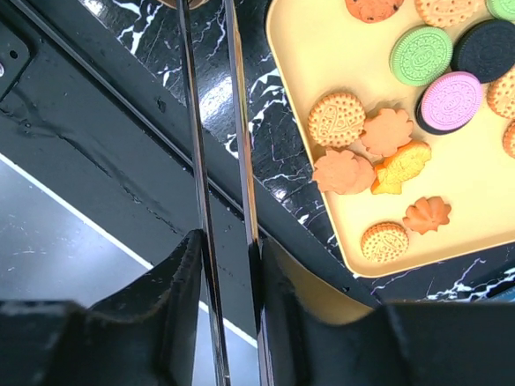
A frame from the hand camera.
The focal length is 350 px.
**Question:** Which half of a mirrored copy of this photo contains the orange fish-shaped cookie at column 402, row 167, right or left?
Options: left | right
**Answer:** left

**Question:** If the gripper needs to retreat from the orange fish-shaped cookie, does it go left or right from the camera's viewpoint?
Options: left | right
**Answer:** left

